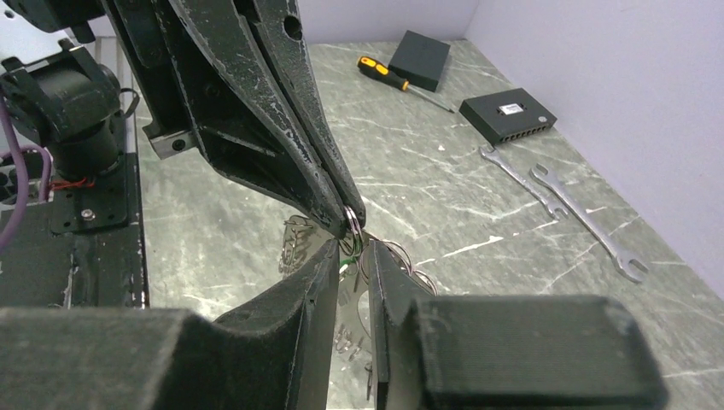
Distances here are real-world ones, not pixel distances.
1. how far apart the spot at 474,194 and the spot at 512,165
approximately 0.113 m
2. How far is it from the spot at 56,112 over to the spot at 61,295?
approximately 0.173 m
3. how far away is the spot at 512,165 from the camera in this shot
approximately 0.614 m
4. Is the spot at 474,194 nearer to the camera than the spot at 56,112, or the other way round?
the spot at 56,112
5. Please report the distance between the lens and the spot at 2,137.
approximately 0.447 m
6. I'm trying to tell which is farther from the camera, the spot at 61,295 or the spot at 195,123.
the spot at 61,295
